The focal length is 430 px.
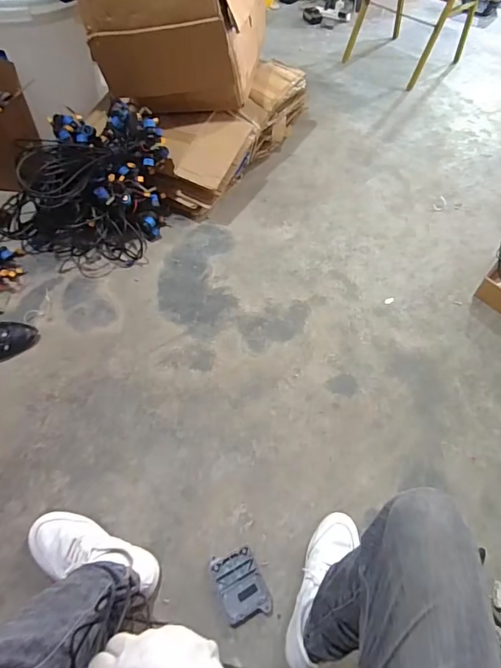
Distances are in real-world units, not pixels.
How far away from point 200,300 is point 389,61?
162.9 centimetres

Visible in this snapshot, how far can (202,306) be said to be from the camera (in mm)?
1223

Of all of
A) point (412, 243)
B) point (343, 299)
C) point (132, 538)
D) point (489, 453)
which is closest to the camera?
point (132, 538)

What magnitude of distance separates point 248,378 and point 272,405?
0.090m

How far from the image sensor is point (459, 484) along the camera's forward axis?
98.2cm

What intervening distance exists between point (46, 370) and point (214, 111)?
89.0 cm

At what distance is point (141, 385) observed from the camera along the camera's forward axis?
3.622ft

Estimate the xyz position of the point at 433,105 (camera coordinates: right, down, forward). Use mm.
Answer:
(812, -1009, 1768)

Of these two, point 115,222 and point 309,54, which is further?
point 309,54

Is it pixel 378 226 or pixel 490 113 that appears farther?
pixel 490 113

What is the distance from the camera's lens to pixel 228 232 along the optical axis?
4.478ft

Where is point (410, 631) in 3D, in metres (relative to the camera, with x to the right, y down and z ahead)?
(0.163, 0.296, 0.460)

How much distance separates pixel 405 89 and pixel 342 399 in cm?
154.2

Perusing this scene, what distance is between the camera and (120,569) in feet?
2.594

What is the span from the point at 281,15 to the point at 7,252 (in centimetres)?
192.3

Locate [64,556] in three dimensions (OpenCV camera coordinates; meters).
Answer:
(-0.327, 0.390, 0.856)

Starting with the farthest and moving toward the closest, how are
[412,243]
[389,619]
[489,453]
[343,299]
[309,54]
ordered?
[309,54] > [412,243] > [343,299] > [489,453] > [389,619]

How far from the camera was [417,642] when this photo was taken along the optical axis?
17.71 inches

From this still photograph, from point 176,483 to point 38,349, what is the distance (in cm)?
49.1

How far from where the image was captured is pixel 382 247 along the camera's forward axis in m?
1.358

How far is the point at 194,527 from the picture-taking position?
3.046ft

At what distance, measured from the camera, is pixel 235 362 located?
1122mm

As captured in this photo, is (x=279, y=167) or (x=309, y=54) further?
(x=309, y=54)
